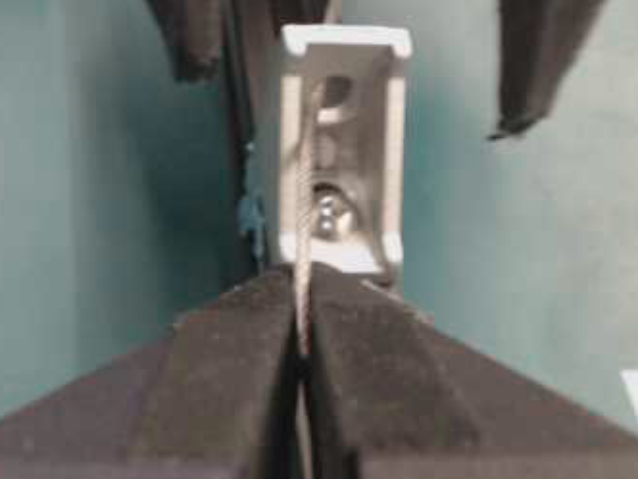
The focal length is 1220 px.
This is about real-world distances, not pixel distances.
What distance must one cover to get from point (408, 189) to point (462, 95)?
3.2 centimetres

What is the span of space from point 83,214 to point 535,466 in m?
0.15

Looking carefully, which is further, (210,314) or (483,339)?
(483,339)

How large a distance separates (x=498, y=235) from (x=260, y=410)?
142mm

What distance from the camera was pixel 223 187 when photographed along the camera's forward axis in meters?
0.24

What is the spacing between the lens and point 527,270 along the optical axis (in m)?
0.24

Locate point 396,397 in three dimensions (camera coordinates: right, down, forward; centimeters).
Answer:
(0.7, 1.4, 10.8)

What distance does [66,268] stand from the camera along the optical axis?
22.1 cm

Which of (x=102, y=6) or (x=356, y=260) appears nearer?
(x=356, y=260)

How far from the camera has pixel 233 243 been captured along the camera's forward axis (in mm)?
231

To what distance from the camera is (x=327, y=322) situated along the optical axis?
0.14m

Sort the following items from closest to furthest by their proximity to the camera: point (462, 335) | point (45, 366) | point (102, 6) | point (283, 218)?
point (283, 218), point (45, 366), point (462, 335), point (102, 6)

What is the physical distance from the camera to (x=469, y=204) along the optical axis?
250mm

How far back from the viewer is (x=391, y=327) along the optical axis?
0.14 metres

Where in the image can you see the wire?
(302, 256)

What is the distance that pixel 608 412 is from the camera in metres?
0.23

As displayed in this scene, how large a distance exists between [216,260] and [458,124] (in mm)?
66

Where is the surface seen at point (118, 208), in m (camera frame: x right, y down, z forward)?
(-0.038, -0.006, 0.231)
